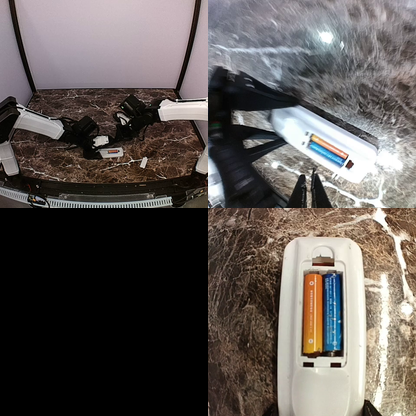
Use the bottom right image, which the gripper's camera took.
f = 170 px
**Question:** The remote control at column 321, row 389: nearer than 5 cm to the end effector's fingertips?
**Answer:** yes

